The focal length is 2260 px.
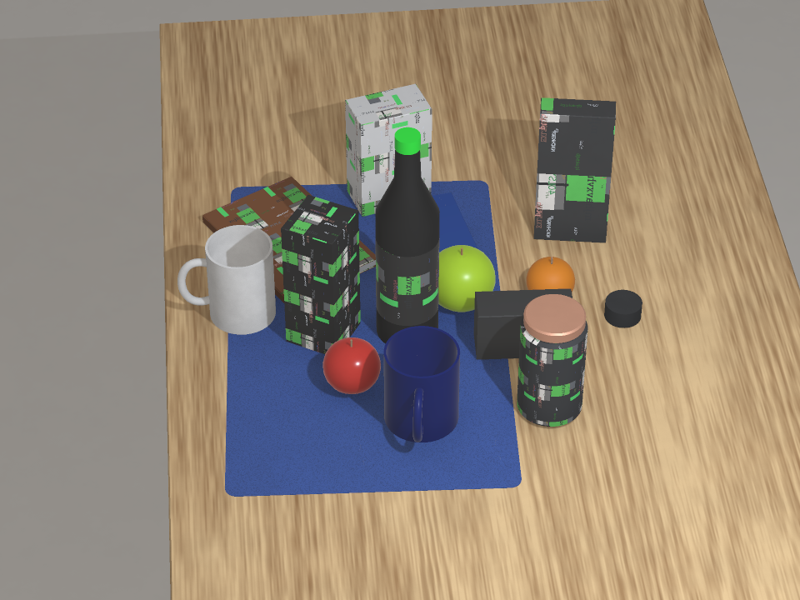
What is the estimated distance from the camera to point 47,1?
4373mm

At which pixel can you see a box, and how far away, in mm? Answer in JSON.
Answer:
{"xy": [574, 169], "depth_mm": 2825}

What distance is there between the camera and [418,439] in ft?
8.481

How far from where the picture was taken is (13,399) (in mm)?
3556

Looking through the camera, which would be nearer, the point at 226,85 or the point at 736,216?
the point at 736,216

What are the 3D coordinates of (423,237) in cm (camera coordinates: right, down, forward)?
(2.8, -7.3, 263.9)

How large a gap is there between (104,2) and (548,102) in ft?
5.852

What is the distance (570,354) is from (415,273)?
0.221 meters

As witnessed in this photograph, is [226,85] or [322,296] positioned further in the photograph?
[226,85]

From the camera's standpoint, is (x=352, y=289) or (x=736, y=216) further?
(x=736, y=216)

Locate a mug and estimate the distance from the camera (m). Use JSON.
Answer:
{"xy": [422, 383], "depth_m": 2.572}

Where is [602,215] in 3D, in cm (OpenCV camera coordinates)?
(25.7, -10.7, 287.1)

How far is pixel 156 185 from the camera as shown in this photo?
3952 mm

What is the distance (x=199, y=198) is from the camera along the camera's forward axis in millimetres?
2969

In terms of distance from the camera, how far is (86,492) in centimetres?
340.8

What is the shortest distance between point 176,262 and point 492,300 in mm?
431

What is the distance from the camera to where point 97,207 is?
3.907 metres

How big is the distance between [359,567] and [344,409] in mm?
247

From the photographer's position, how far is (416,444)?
263.3 cm
